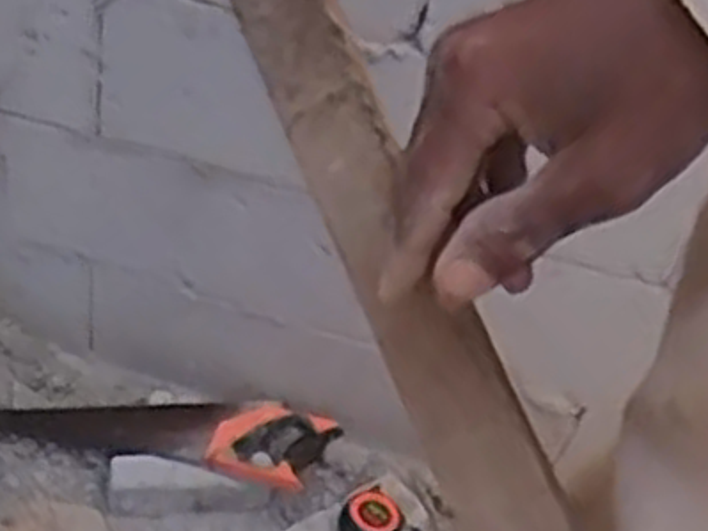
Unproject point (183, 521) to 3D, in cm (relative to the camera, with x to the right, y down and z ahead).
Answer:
(-21.2, 32.1, 145.7)

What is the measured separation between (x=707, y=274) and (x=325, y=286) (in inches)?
36.51

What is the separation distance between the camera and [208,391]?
1567 millimetres

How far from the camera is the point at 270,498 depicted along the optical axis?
58.09 inches

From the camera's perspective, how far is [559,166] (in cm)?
41.4

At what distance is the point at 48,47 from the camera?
1241 millimetres

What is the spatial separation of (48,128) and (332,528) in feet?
1.899

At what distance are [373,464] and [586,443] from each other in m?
0.281

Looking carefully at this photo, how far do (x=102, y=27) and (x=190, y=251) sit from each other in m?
0.318

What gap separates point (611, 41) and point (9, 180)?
1149 millimetres

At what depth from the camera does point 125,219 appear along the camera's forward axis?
1410mm

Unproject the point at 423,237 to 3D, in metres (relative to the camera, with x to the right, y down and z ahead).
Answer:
(0.023, -0.010, 0.438)

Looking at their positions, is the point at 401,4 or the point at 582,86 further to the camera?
the point at 401,4

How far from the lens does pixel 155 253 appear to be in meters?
1.438

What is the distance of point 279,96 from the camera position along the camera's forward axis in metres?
0.545

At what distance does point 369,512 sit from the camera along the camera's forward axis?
54.79 inches

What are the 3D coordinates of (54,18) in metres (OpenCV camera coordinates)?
(-0.314, -0.261, 1.225)

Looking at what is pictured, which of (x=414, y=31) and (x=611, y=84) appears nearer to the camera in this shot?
(x=611, y=84)

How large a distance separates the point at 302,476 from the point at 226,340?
19.6cm

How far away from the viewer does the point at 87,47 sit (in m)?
1.244
